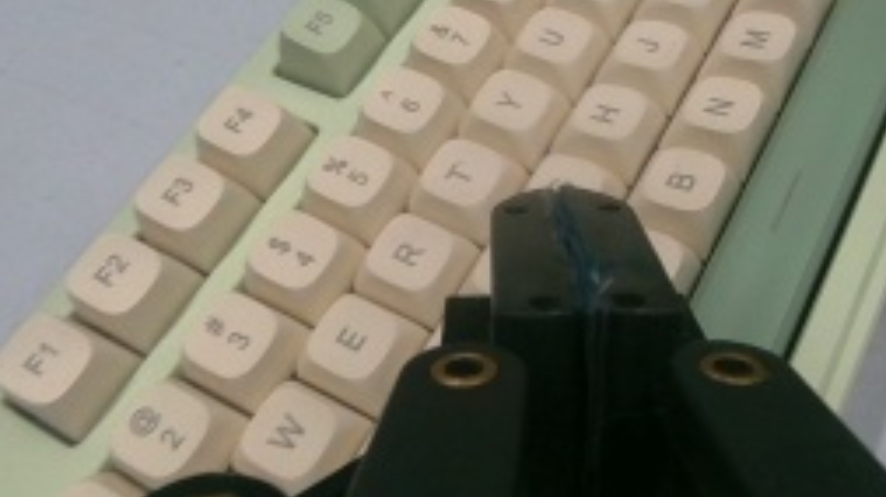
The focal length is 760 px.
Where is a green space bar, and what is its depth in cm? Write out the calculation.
Location: (768, 257)
Endpoints: (769, 145), (856, 183)
Span in pixels = sqrt((856 - 769)^2 + (183 - 145)^2) = 95 px
Actual span: about 1.6 cm
Depth = focal length * actual span / span in pixels = 760 * 1.6 / 95 = 12.8 cm
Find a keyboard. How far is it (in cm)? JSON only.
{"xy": [688, 50], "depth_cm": 15.2}
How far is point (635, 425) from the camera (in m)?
0.08
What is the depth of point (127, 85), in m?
0.22
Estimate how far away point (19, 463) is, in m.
0.13
